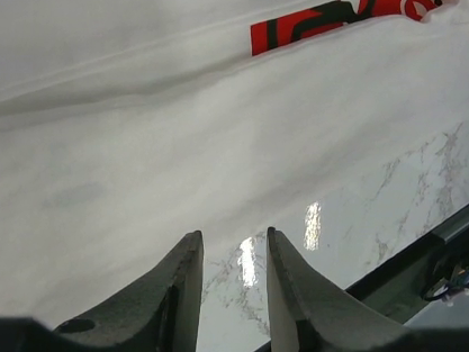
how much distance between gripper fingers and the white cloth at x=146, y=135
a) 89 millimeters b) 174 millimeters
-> a)
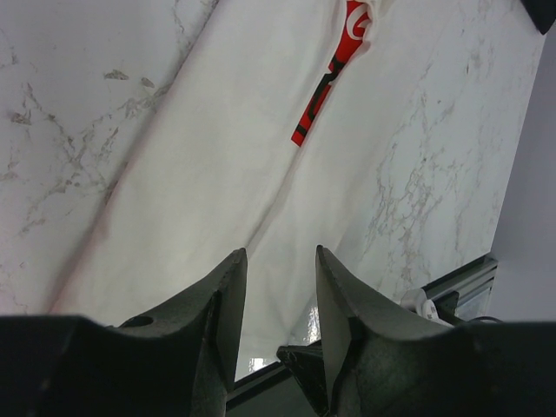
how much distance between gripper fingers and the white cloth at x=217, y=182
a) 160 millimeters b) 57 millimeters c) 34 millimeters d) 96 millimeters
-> a)
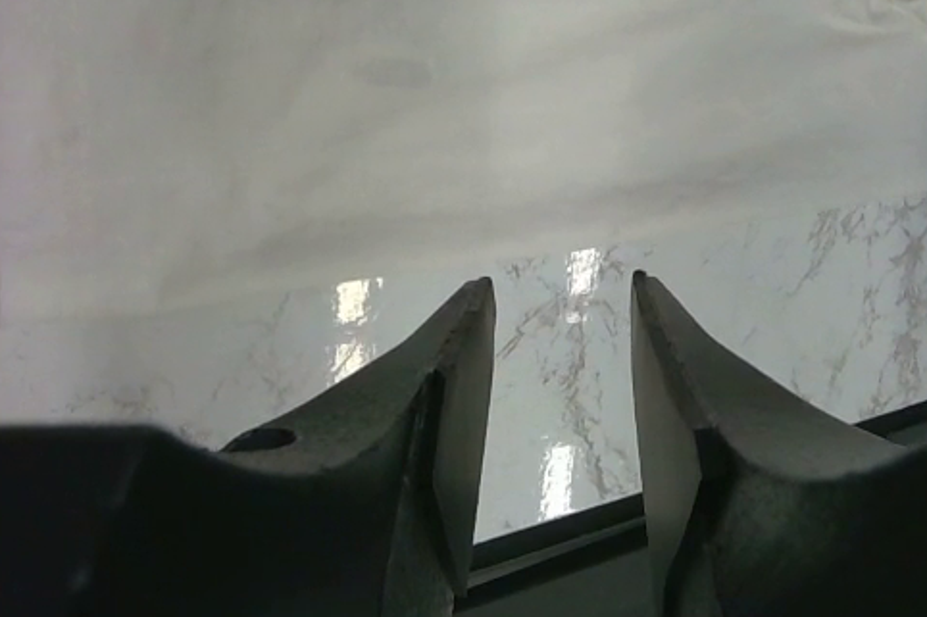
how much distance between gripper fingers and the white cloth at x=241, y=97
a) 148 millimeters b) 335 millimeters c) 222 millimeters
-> a)
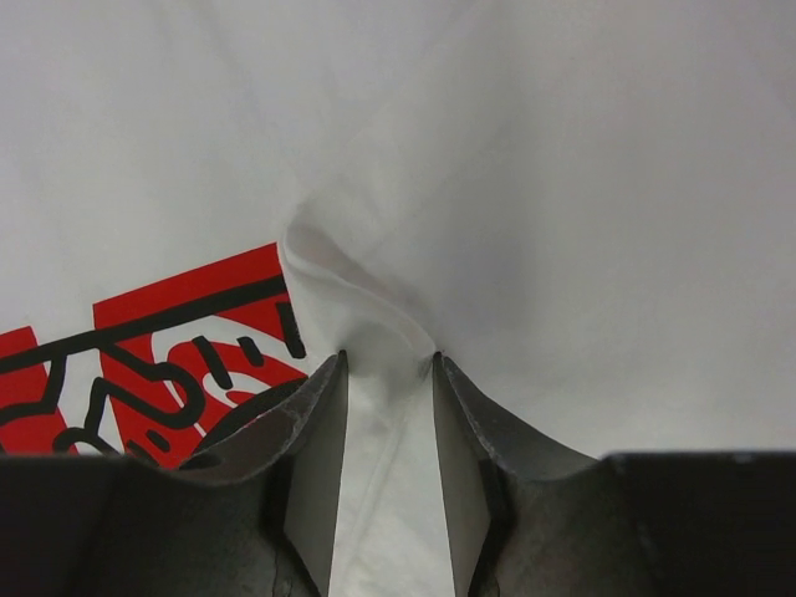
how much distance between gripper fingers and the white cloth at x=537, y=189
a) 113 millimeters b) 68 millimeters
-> b)
